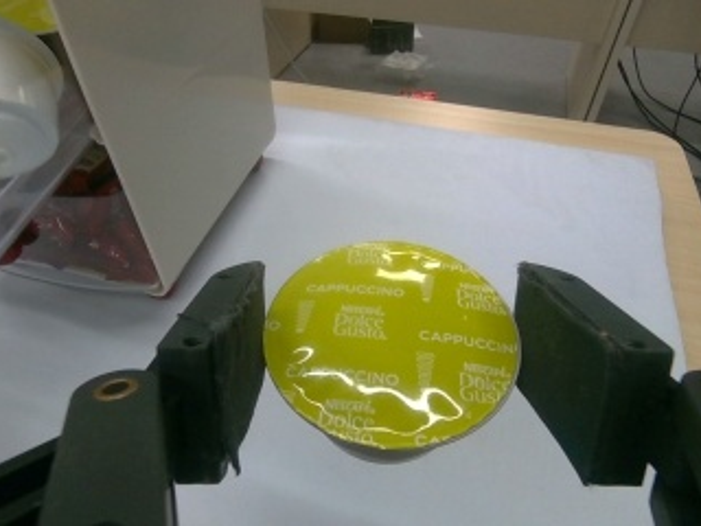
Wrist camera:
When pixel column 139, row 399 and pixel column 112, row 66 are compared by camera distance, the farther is pixel column 112, row 66.
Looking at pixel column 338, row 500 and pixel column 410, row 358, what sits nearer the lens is pixel column 410, row 358.
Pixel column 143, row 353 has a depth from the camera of 23 cm.
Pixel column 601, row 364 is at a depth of 7 cm.
